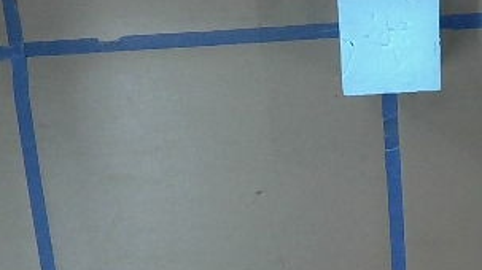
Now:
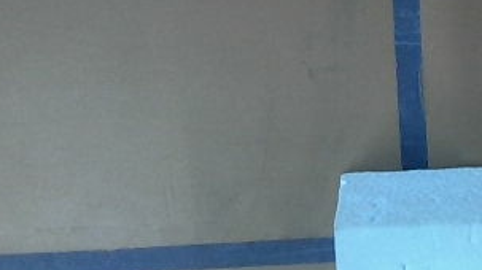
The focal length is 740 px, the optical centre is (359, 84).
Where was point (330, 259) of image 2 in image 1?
[334, 34]
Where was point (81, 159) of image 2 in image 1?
out of view
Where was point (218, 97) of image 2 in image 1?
out of view
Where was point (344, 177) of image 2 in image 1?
out of view
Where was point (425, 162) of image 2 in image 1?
out of view
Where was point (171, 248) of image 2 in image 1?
[243, 29]
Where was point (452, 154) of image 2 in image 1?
out of view
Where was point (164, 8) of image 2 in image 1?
out of view
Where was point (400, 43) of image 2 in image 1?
out of view
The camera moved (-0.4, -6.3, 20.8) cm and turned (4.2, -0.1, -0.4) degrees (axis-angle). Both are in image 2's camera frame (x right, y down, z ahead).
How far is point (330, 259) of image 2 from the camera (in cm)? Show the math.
In image 1: (334, 34)
Lens distortion: small
Without the rotation = (334, 34) rotated by (-4.2, 0.1, 0.4) degrees = (336, 88)
Parallax in y = 88 - 259 = -171 px
Pixels from centre = 88 - 84 = 4 px
Depth = (focal length * move down - pixels from centre * move ahead) / parallax = (740 * (-6.3) - 4 * 20.8) / (-171) = (-4662 - 83.2) / (-171) = -4745.2 / (-171) = 27.7 cm
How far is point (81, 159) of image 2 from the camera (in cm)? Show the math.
In image 1: out of view, so can't triangulate
Depth ≈ 27.7 cm
